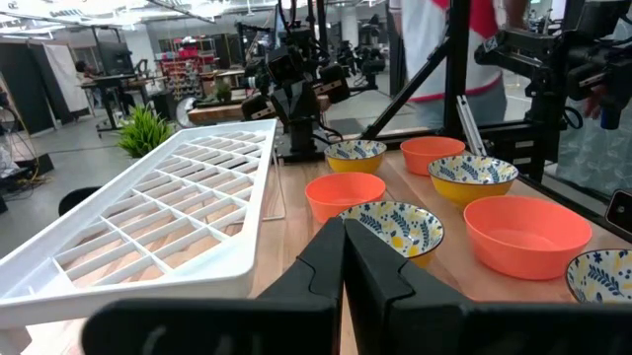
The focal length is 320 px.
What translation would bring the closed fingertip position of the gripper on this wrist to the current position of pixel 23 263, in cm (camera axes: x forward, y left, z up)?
(6.8, 17.6, -2.8)

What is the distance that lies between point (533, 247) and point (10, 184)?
4727 mm

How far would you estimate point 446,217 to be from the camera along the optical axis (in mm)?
463

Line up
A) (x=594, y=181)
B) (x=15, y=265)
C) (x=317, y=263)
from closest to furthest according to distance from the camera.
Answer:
(x=317, y=263) → (x=15, y=265) → (x=594, y=181)

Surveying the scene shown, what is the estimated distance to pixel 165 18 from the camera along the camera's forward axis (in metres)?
4.105

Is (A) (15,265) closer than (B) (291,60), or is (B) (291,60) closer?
(A) (15,265)

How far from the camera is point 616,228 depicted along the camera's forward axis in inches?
15.54

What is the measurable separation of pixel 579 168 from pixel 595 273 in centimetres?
245.5

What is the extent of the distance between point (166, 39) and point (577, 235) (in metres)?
4.951

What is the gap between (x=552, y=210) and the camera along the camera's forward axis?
393 millimetres

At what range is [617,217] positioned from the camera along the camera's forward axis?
39.2 cm

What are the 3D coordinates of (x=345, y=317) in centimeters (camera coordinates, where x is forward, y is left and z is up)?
(29.7, -2.5, -12.7)

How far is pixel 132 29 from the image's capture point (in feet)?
13.791

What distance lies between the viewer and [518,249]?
318 mm

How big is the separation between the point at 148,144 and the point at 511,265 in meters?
0.668

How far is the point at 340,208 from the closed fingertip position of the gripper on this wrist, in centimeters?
31.8

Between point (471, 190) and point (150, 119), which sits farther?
point (150, 119)

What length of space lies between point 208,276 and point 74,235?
0.463 ft

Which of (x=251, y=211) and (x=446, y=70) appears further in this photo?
(x=446, y=70)

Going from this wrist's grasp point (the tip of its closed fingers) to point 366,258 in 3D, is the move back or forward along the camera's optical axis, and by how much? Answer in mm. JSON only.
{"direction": "back", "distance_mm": 33}

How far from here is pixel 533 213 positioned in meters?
0.410

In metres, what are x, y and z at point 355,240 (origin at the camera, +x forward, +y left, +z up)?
(0.088, -0.010, -0.016)

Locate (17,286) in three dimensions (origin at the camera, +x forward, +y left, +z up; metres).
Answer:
(0.170, 0.161, -0.057)

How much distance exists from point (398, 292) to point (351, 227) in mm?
38

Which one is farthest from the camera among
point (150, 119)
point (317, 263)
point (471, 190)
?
point (150, 119)

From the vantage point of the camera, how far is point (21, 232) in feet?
8.214

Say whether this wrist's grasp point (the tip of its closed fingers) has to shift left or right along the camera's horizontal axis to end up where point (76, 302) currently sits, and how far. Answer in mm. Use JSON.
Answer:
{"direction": "left", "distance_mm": 116}
